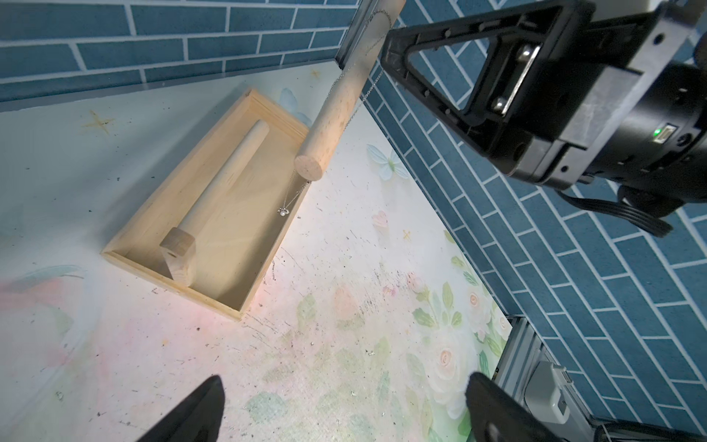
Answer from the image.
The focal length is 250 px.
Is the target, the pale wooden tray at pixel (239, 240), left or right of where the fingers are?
Left
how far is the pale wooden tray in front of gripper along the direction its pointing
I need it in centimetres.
Roughly 24.1 centimeters
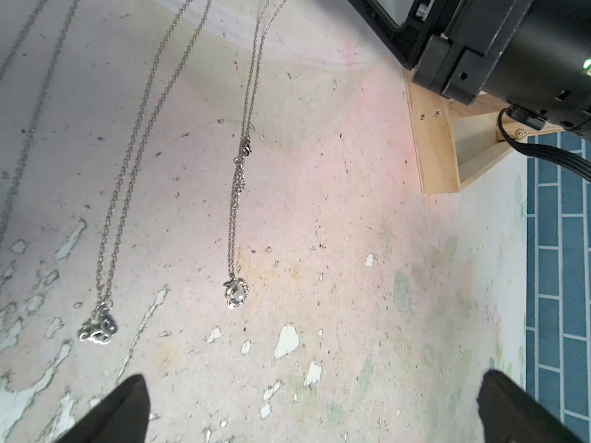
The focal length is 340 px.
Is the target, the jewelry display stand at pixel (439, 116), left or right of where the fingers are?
Right
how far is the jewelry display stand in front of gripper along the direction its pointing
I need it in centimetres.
Roughly 25.8 centimeters
